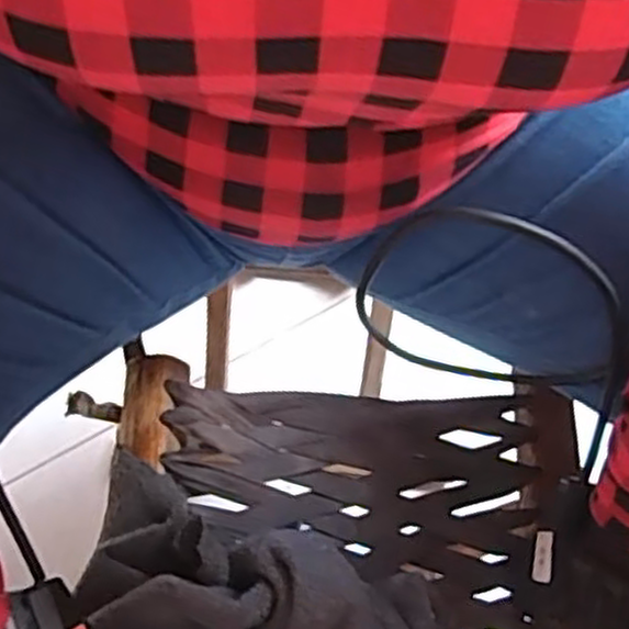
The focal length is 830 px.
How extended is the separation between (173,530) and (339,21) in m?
0.265

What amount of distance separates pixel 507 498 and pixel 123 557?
0.690 ft

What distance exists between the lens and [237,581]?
37.9 centimetres

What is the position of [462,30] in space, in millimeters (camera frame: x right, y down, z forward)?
(37, -68, 225)

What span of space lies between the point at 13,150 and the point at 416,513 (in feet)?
0.857

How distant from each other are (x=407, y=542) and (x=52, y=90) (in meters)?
0.273

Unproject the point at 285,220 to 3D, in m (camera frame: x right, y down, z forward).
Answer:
(-0.013, -0.039, 0.387)

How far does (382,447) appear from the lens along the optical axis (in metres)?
0.452

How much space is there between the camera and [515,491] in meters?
0.451

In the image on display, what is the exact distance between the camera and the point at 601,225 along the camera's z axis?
385 millimetres

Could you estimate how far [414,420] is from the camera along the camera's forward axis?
0.463m

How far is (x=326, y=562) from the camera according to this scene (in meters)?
0.377

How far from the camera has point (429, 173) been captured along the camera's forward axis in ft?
1.274

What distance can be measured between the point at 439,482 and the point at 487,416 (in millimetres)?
50

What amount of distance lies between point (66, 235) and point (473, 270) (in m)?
0.195

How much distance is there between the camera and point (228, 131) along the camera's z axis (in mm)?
361

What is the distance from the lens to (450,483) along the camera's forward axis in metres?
0.452

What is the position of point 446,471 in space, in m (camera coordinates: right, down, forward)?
(0.073, 0.089, 0.453)
